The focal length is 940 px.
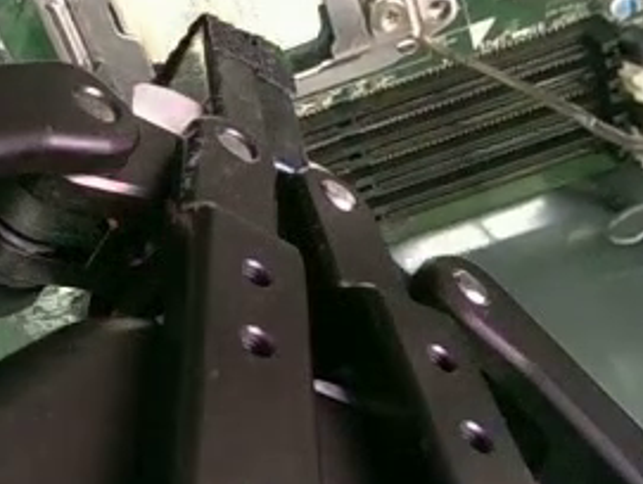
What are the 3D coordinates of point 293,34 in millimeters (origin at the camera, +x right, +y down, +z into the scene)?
(-7, -49, 220)

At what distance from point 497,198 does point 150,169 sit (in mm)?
165

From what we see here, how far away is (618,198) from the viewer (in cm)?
26.4

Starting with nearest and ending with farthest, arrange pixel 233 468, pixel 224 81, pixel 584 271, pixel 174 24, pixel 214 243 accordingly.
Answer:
pixel 233 468
pixel 214 243
pixel 224 81
pixel 174 24
pixel 584 271

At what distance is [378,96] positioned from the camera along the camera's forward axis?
24.1 cm

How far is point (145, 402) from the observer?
3.22 inches

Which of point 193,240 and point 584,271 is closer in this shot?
point 193,240

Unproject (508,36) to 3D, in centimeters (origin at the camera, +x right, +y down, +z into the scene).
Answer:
(4.6, -5.1, 24.0)

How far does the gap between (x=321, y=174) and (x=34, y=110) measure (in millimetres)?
47

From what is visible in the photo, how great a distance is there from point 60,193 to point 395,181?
0.159 meters

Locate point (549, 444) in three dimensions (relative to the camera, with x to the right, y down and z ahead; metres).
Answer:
(0.025, 0.022, 0.115)

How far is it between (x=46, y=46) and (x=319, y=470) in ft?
0.551

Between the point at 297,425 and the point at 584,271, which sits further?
the point at 584,271

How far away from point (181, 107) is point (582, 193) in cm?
16.1

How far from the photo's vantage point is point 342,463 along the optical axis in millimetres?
91

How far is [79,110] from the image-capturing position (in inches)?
4.27

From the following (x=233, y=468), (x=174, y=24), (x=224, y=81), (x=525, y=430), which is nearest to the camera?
(x=233, y=468)

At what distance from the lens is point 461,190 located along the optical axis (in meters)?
0.263

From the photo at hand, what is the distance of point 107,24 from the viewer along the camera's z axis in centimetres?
21.0

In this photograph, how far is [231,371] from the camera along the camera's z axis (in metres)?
0.081

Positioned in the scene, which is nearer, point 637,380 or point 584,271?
point 637,380

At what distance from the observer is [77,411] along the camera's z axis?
78 millimetres

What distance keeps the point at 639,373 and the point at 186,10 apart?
12.9cm
